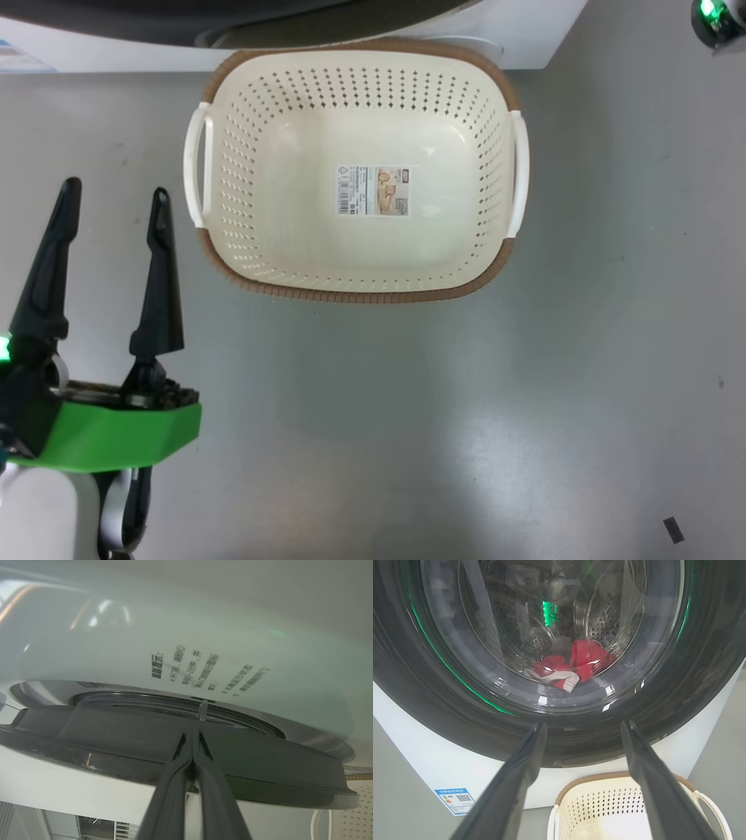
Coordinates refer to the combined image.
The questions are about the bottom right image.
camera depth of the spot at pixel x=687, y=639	207 mm
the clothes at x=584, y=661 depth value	341 mm
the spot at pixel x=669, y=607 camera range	221 mm
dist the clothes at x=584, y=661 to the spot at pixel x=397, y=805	637 mm
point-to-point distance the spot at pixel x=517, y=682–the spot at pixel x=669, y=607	250 mm
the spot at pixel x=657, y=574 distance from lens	209 mm
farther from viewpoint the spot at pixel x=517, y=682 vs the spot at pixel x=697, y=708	the spot at pixel x=517, y=682
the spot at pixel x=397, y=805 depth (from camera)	549 mm
